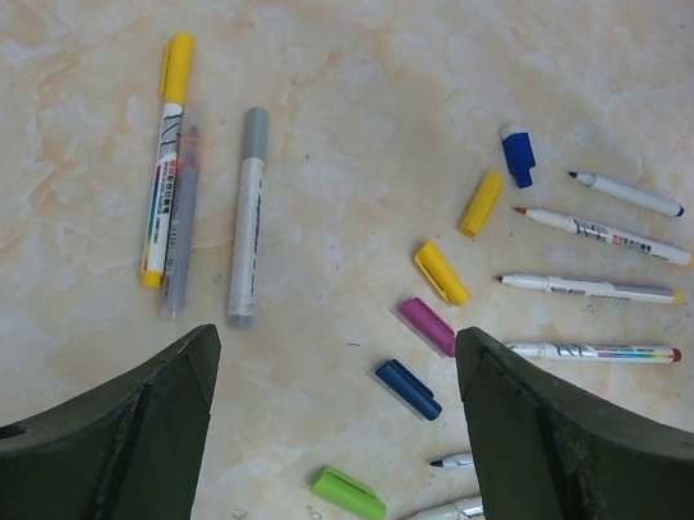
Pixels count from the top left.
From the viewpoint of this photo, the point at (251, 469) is 25 cm away.
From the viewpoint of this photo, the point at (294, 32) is 30 cm away.
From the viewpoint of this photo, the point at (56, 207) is 25 cm away.
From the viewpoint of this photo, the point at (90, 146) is 26 cm away.
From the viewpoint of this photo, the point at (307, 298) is 28 cm away.
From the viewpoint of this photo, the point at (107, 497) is 8 cm away.
